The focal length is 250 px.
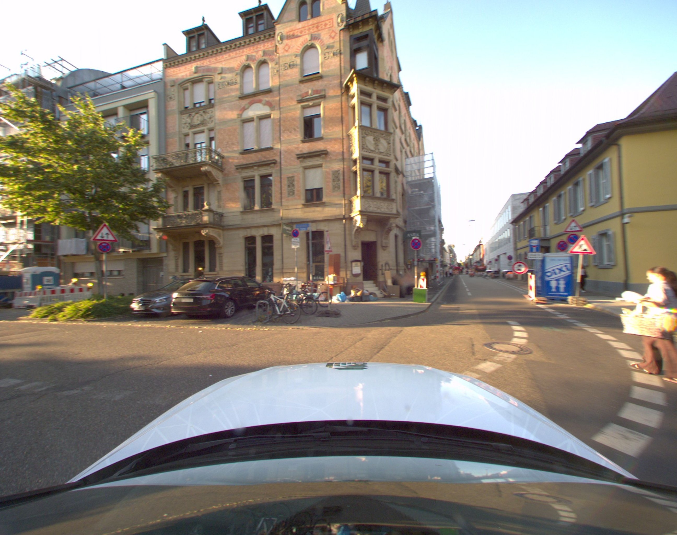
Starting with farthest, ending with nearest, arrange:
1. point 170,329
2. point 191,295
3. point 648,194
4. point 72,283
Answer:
point 72,283 → point 648,194 → point 191,295 → point 170,329

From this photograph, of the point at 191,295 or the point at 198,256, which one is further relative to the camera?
the point at 198,256

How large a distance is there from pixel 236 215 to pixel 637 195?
2105 centimetres

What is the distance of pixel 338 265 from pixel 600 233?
15153 millimetres

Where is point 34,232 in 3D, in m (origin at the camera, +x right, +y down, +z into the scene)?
(-23.39, -2.54, 19.20)

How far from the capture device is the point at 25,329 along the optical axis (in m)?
8.35

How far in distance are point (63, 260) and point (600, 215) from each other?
37.2 metres

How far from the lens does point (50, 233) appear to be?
19980 mm

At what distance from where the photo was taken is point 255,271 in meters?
19.2

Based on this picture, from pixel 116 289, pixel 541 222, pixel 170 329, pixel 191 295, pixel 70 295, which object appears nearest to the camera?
pixel 170 329

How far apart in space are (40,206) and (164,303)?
5.34 meters

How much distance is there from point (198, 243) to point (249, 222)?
6798 millimetres

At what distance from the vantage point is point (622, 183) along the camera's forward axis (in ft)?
40.3

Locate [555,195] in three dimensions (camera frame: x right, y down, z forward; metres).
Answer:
(17.51, -5.70, 20.86)

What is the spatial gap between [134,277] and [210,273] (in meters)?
6.67

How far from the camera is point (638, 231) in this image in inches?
469

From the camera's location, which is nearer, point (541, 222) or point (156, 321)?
point (156, 321)

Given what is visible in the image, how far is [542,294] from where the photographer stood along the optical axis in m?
12.3

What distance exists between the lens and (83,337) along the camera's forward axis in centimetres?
678

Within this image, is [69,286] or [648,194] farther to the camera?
[69,286]

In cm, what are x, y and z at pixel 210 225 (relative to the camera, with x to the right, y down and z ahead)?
(-794, -240, 1520)

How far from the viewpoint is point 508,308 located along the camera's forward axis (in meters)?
9.84

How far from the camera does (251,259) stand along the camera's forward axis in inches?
758
